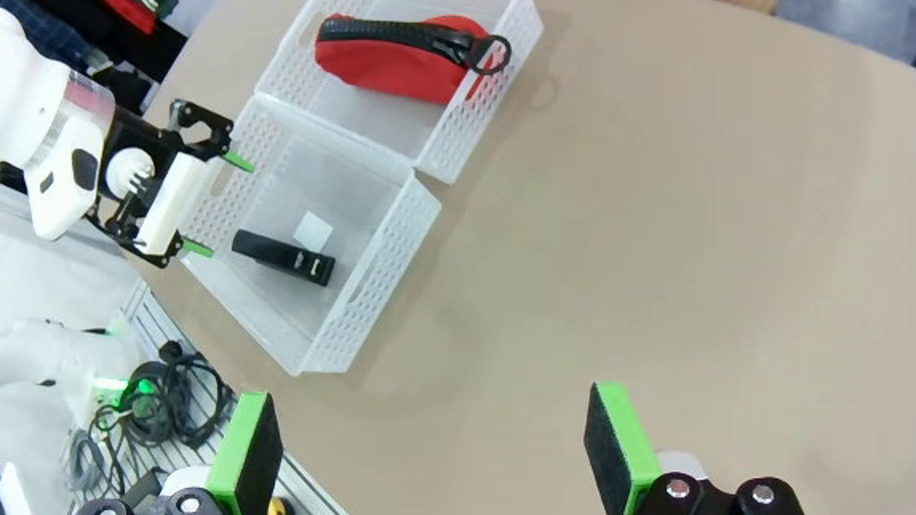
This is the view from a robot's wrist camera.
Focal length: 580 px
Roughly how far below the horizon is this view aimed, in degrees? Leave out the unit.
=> 57
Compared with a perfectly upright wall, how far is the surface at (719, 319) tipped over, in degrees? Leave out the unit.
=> 90
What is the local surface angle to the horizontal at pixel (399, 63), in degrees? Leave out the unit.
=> 73
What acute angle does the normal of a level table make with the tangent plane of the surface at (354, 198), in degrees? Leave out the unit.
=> 89
